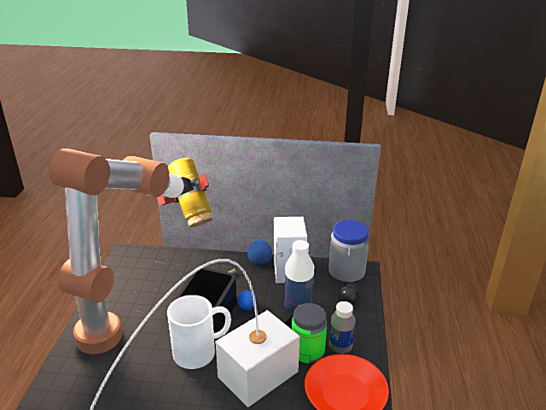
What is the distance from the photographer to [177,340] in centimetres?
96.7

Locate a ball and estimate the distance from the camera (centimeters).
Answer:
[259, 252], 121.8 centimeters

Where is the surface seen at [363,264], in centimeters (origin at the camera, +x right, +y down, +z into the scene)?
(19.6, 12.8, 118.7)

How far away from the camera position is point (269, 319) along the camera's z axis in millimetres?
975

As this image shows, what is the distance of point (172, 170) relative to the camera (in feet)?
4.139

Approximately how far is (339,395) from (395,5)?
362.0 centimetres

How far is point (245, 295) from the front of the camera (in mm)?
1108

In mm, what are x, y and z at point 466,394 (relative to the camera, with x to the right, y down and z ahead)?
(699, 683, 1987)

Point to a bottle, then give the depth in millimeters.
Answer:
[342,328], 996 millimeters

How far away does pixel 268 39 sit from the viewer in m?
5.122

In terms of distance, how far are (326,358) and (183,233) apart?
853 mm

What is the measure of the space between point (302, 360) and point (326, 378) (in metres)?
0.055

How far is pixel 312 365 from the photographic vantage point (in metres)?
1.005

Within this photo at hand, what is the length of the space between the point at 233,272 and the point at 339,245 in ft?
0.791

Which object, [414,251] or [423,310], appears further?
[414,251]

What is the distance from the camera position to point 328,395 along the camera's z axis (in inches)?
37.19

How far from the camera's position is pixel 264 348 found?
36.09 inches

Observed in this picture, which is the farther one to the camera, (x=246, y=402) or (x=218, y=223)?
(x=218, y=223)

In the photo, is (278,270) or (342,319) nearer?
(342,319)
